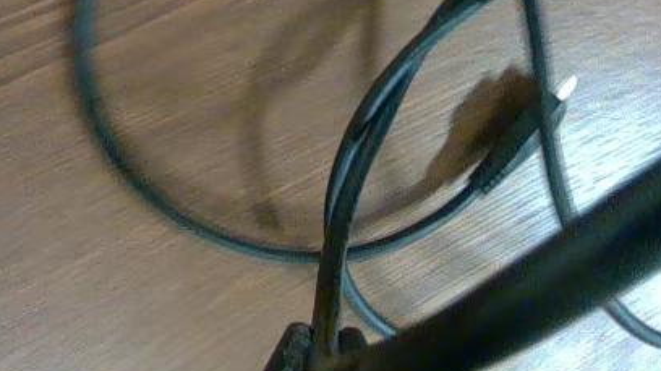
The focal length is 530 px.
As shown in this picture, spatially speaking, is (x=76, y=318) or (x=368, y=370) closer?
(x=368, y=370)

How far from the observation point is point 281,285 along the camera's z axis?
0.626ft

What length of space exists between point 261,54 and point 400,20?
51 mm

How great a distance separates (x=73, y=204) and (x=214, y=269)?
1.99 inches

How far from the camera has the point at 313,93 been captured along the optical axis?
0.18 metres

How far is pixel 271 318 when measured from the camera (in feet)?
0.63

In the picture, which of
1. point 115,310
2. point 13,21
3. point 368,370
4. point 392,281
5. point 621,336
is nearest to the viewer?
point 368,370

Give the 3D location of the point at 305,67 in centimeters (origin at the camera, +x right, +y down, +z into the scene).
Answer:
(-0.9, -4.1, 18.0)

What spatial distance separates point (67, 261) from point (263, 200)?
0.07 meters

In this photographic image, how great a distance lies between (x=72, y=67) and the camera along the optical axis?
163 millimetres

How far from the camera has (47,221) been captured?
0.17m

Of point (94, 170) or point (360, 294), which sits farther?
point (360, 294)

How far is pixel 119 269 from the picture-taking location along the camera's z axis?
0.18 metres

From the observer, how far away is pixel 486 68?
0.20m

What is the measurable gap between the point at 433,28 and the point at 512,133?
0.168 feet

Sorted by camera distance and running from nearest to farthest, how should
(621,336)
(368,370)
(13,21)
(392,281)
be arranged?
1. (368,370)
2. (13,21)
3. (392,281)
4. (621,336)

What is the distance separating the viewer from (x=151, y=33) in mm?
167

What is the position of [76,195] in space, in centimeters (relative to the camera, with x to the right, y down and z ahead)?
(-8.2, 0.3, 17.0)

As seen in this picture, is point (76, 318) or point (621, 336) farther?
point (621, 336)

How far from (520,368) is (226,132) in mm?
154

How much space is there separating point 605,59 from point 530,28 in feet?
0.13

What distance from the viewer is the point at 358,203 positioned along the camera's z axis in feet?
0.63

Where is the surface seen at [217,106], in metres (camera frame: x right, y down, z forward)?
(-0.038, -0.027, 0.175)
